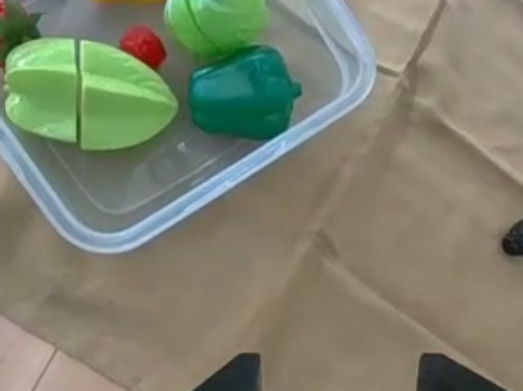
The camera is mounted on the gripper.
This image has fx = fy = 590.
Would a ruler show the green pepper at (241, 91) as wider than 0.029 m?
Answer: Yes.
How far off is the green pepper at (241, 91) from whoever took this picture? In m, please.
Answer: 0.293 m.
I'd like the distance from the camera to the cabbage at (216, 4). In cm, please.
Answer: 28.7 cm.
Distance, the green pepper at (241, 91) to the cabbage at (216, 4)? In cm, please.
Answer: 4.3 cm.
